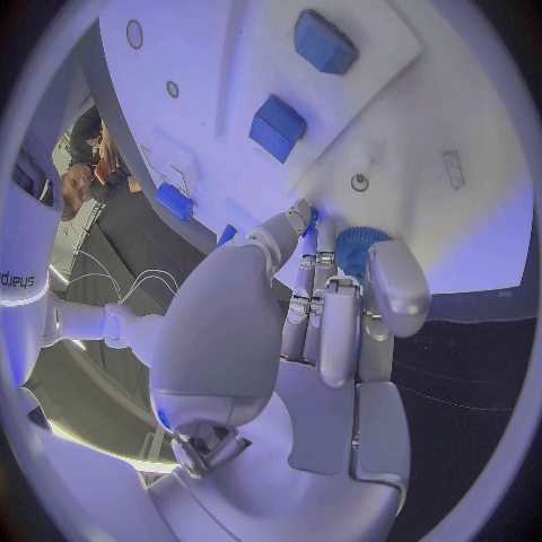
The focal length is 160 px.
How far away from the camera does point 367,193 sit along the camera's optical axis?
0.08 metres

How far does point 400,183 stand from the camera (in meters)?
0.06

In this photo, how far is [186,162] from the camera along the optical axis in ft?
0.43

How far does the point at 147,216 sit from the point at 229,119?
1517 mm

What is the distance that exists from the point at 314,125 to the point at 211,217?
214 millimetres

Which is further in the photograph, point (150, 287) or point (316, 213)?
point (150, 287)

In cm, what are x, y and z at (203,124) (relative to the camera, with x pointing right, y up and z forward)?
(-5.4, 9.1, 9.1)

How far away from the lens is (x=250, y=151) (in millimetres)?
98

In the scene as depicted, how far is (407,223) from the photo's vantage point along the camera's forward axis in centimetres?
7.5

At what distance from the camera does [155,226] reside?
1.12 m

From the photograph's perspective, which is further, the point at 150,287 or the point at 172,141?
the point at 150,287

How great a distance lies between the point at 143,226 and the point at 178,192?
52.81 inches

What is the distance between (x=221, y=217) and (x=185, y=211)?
0.07 m

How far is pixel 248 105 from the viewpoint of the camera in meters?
0.07

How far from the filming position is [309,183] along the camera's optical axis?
3.83 inches

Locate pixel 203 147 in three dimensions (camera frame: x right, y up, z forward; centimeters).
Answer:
(-6.3, 9.1, 11.4)

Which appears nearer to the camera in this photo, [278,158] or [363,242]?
[278,158]

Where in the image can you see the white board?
[452, 114]
